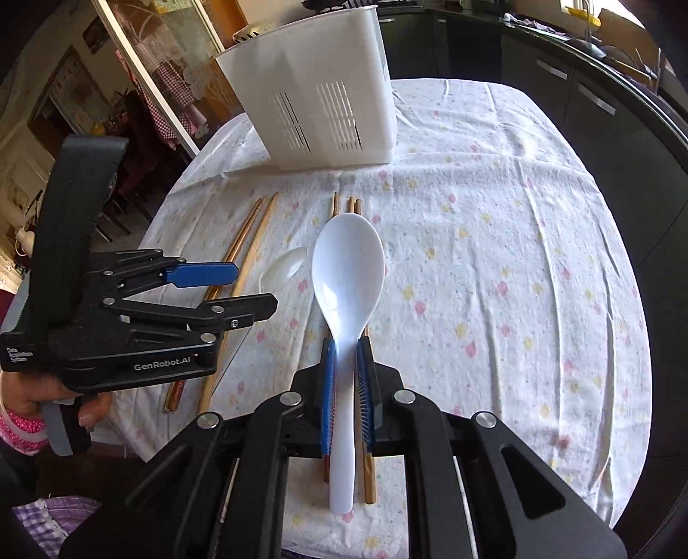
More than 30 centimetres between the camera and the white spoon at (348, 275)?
No
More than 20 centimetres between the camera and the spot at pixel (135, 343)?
No
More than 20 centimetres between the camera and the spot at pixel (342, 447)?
No
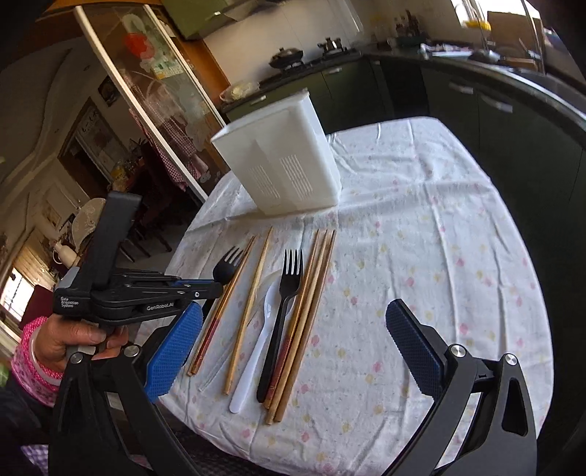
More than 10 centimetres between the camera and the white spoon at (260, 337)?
Yes
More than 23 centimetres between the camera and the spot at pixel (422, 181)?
Yes
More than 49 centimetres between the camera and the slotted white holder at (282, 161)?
No
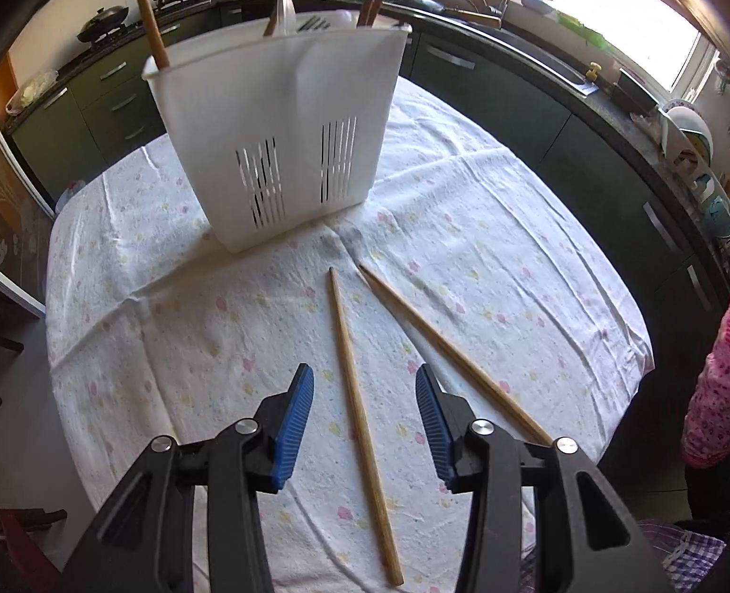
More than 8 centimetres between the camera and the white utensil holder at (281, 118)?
Yes
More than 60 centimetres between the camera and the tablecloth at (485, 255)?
No
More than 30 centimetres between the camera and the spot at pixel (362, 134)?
No
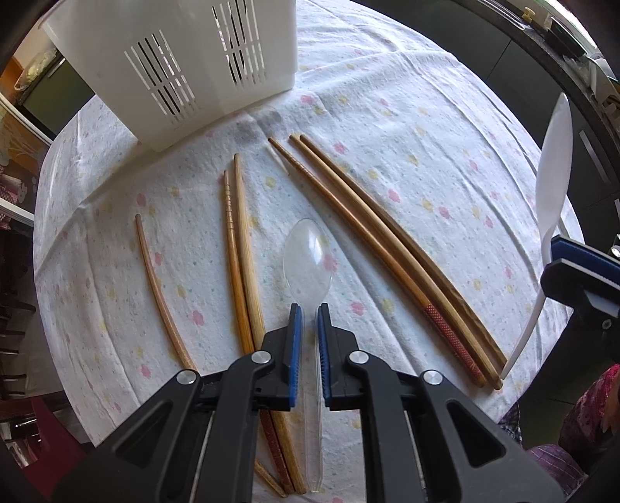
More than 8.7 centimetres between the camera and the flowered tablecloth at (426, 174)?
Yes
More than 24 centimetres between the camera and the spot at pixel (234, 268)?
No
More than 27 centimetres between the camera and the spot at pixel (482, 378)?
No
